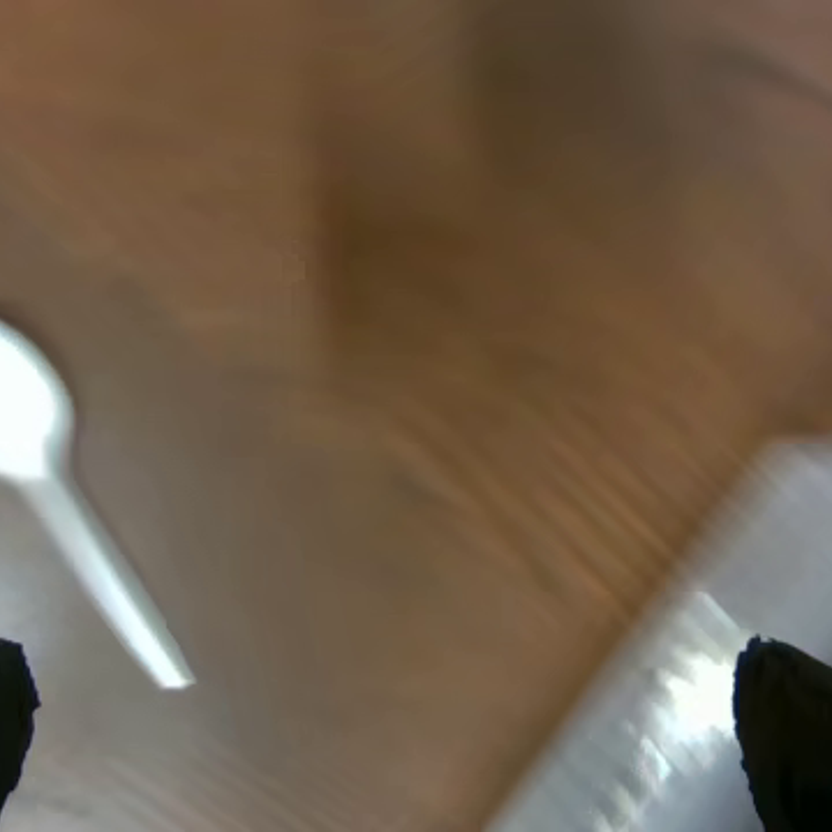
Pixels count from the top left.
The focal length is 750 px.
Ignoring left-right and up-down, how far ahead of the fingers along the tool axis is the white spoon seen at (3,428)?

18.9 centimeters from the fingertips.

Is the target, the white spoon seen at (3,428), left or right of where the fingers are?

The white spoon seen at (3,428)? left.

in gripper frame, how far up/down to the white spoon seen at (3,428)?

Move 6.0 centimeters down.

